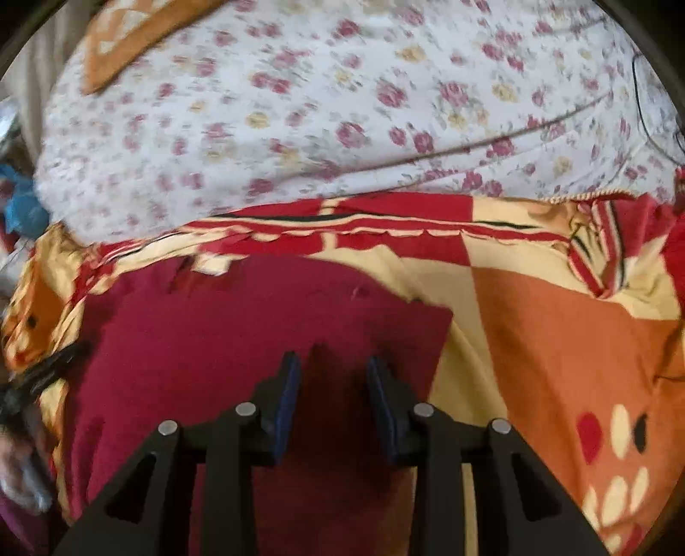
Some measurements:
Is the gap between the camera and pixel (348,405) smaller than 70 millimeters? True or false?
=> False.
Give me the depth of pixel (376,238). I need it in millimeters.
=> 222
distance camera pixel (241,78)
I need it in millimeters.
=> 216
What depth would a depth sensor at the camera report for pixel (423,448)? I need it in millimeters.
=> 67
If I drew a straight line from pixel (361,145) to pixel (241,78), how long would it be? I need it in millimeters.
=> 174
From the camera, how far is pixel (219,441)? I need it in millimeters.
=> 63
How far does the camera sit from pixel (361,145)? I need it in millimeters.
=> 215
